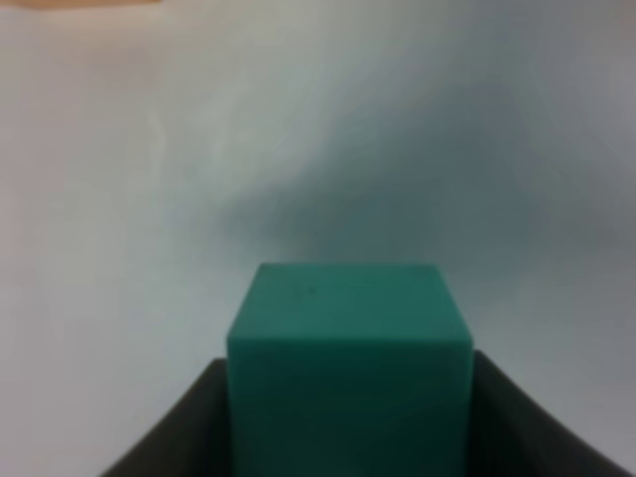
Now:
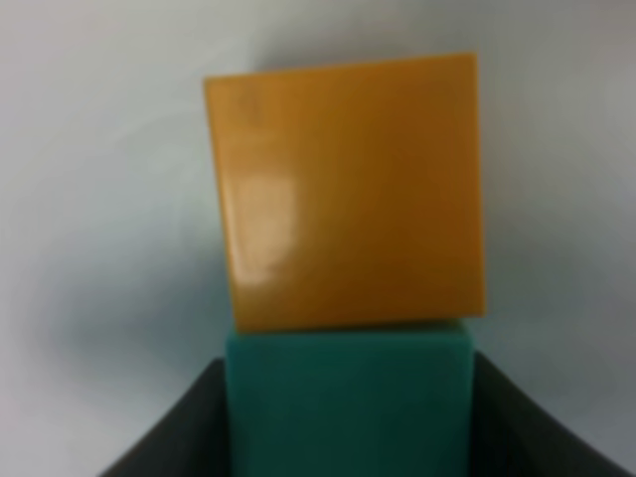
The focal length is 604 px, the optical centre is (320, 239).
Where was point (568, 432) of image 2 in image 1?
on the gripper
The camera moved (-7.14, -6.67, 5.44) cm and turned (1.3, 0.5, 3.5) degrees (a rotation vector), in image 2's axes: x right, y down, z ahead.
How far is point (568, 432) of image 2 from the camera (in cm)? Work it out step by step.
Same point in image 1: it moves with the camera, so can't triangulate
Estimated depth ≈ 10.3 cm
